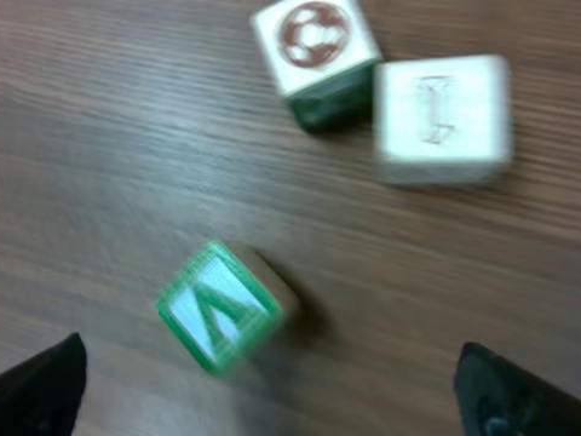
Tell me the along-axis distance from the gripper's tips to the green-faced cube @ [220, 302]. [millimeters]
The remaining forward travel before the fingers are even with the green-faced cube @ [220, 302] is 24 mm.
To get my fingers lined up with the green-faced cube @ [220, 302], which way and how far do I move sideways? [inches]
Compared with the fingertips, the green-faced cube @ [220, 302] sits off to the side by 0.6 in left.
